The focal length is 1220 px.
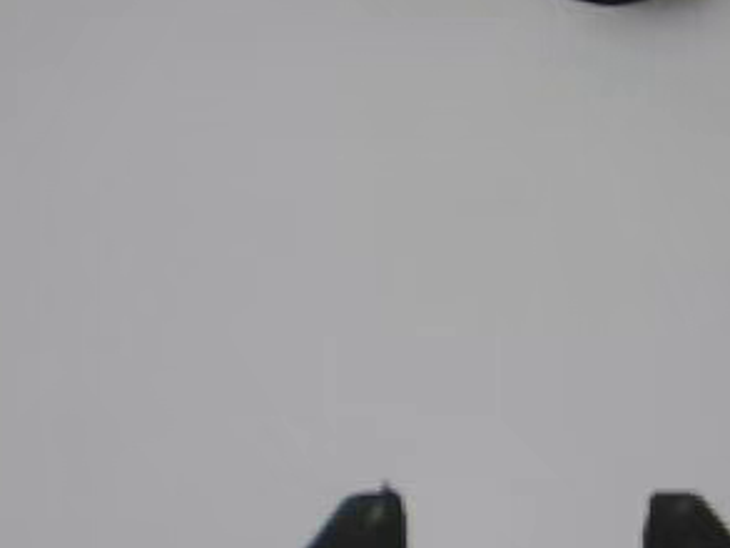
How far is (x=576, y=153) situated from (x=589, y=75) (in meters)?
0.048

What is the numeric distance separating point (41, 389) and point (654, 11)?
307mm

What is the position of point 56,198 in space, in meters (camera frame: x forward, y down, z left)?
(0.516, -0.031, 0.124)

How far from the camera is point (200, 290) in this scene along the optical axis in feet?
1.551

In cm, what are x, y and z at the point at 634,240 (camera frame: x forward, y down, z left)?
(46.0, -1.3, -10.3)

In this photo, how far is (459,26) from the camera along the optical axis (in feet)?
1.819

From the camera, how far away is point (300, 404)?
43.2 centimetres

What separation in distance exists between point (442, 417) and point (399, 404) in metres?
0.016

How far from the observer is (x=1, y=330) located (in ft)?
1.553

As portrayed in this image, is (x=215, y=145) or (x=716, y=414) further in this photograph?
(x=215, y=145)

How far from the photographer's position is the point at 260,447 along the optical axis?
423mm

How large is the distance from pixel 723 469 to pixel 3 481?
0.240 metres

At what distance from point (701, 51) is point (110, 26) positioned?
272 mm

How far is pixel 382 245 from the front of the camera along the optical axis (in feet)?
1.559

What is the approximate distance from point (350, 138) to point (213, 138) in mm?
58

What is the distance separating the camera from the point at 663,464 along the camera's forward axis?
1.300ft

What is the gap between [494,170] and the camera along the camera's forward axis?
49.3 cm

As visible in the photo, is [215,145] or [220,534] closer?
[220,534]

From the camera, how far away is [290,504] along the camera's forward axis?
0.407 meters

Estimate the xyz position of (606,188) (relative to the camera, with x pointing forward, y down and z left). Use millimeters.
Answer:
(479, -34, -96)

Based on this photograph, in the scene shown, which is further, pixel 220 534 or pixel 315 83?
pixel 315 83
